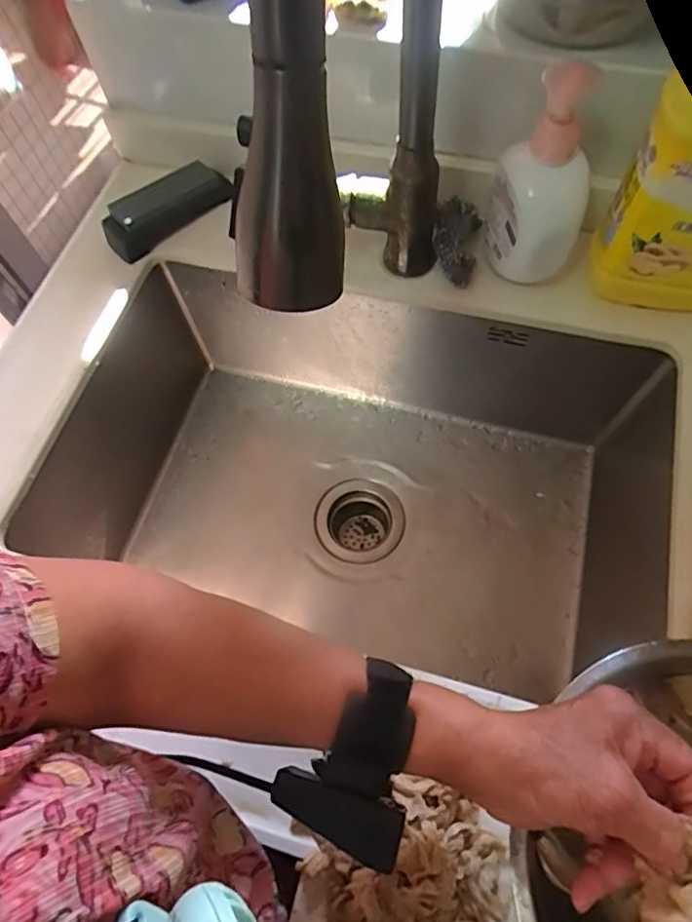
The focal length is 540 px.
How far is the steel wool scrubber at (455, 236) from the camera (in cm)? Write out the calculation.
Edge pixels: (465, 200), (451, 283)
Actual size: about 8.0 cm
Size in the image = sqrt((465 - 451)^2 + (283 - 200)^2) = 84 px
Depth = focal length * actual size / size in the image = 540 * 8.0 / 84 = 51.4 cm
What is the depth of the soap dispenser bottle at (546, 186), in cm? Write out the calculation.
Edge pixels: (573, 61), (517, 284)
Actual size: about 18.7 cm
Size in the image = sqrt((573 - 517)^2 + (284 - 61)^2) = 230 px
Depth = focal length * actual size / size in the image = 540 * 18.7 / 230 = 43.9 cm
